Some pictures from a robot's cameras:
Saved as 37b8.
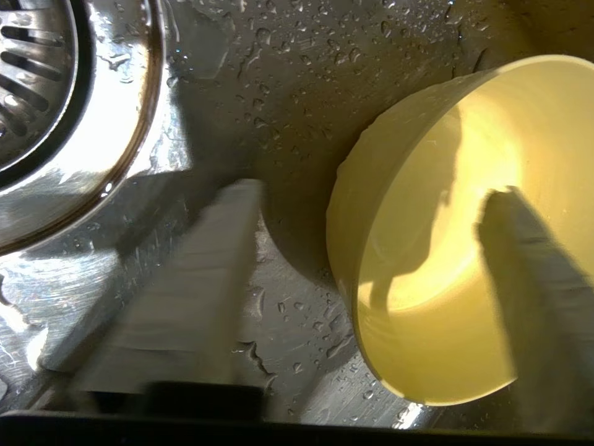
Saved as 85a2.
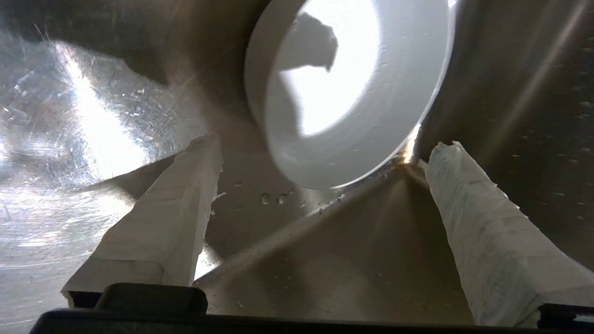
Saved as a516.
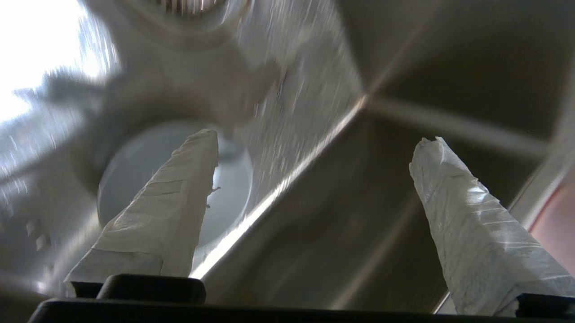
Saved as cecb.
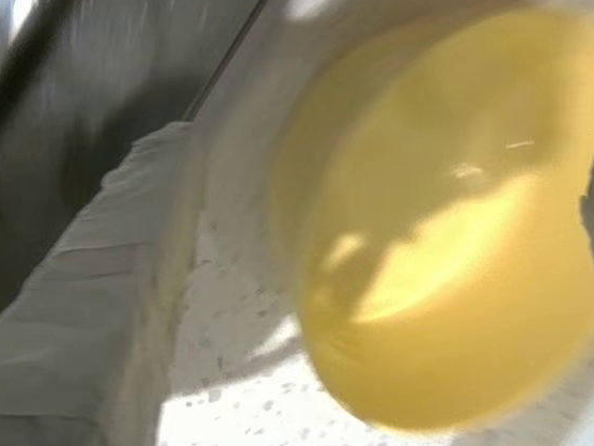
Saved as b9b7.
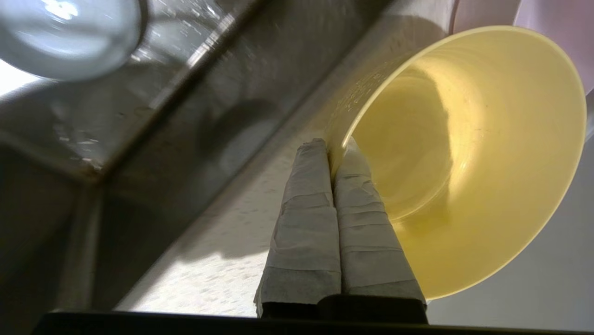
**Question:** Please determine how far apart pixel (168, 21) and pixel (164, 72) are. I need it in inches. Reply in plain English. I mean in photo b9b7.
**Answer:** Around 2.1 in.

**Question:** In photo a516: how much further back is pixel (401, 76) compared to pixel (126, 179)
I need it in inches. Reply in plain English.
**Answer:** It's 4.0 in farther away.

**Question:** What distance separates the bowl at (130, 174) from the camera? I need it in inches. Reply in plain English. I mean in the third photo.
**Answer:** The bowl at (130, 174) sits about 9.8 in away.

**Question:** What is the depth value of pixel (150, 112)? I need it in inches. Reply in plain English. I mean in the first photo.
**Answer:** That's 5.1 in.

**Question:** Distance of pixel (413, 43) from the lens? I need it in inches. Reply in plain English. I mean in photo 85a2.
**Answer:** The camera is 7.2 in from pixel (413, 43).

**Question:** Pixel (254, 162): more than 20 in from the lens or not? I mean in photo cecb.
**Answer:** No.

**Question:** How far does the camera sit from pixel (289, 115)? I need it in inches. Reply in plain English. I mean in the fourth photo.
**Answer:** That's 8.0 in.

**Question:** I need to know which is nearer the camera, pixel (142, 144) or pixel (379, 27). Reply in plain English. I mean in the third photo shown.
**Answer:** That's pixel (142, 144).

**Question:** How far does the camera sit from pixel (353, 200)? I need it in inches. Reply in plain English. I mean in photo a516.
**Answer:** It's about 14.1 in away.

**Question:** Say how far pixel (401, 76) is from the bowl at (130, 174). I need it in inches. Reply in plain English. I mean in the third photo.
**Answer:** Estimated: 12.4 in.

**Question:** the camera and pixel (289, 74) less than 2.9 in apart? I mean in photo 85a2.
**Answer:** No.

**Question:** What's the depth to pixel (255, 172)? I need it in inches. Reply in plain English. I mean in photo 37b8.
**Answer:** 5.8 in, roughly.

